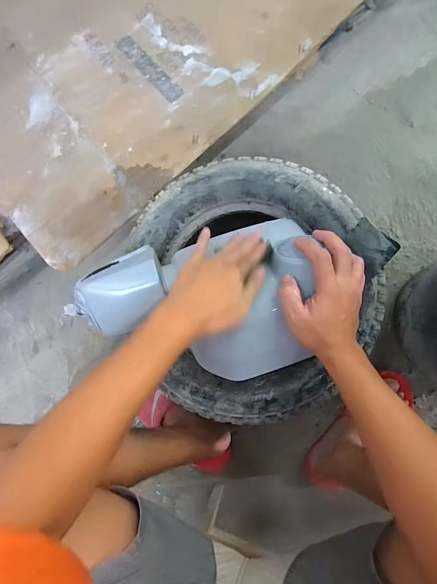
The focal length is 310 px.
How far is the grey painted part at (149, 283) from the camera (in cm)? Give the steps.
Edge pixels: (65, 313), (310, 263)
Real size ~ 35.2 cm
Size in the image = sqrt((310 - 65)**2 + (313 - 263)**2) = 250 px
Distance from the camera = focal length * real size / size in the image = 310 * 35.2 / 250 = 43.6 cm
